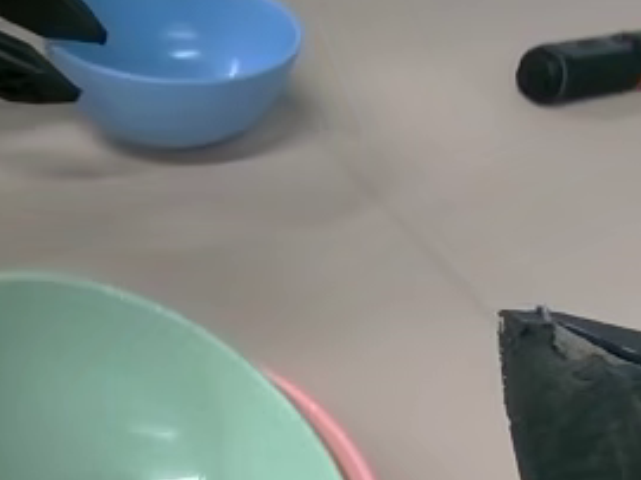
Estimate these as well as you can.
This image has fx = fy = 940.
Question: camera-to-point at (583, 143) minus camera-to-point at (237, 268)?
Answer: 0.155 meters

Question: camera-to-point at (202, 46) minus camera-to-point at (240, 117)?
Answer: 0.067 meters

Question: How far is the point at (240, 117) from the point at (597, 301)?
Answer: 0.178 meters

